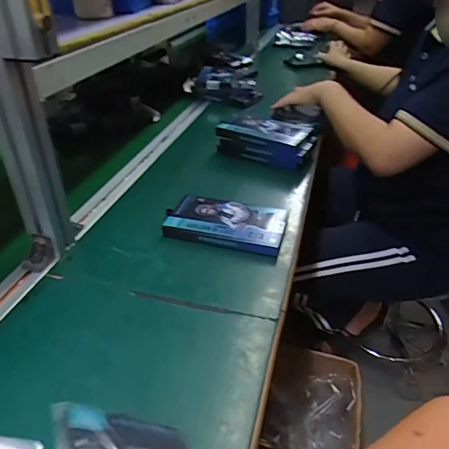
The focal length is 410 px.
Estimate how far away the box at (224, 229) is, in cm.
59.8
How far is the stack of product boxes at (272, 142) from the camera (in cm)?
79.9
